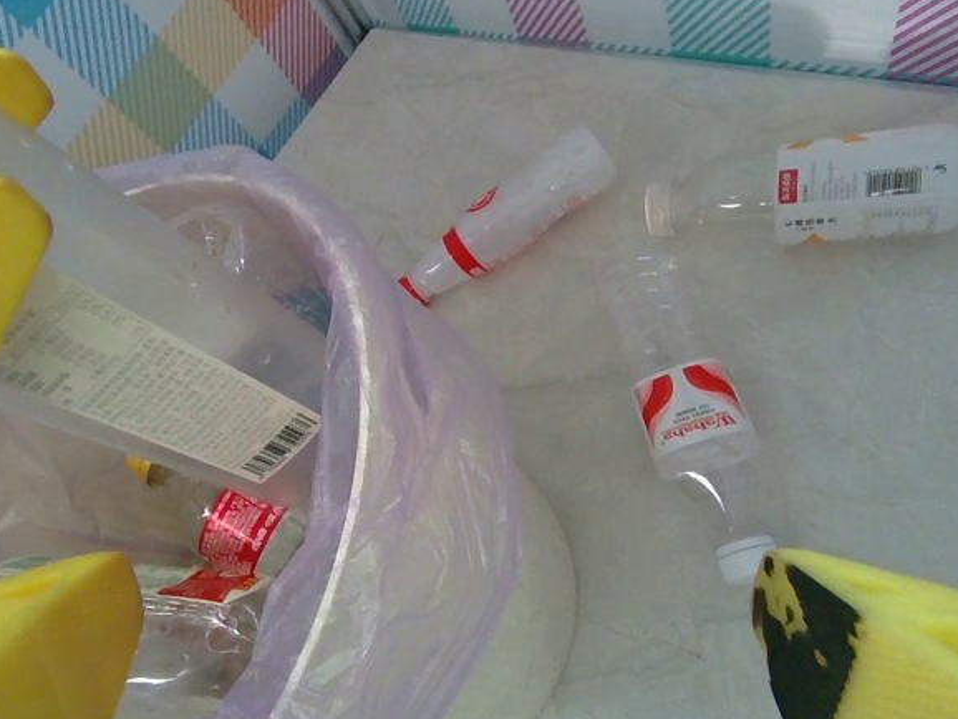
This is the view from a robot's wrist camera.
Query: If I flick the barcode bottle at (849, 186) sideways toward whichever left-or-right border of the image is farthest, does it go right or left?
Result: left
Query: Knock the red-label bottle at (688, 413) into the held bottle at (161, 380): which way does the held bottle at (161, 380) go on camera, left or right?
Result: left
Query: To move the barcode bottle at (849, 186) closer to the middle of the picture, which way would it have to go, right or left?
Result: left
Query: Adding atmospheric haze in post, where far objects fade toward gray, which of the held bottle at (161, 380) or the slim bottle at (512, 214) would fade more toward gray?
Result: the slim bottle
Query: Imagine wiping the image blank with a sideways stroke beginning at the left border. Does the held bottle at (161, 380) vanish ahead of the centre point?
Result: yes
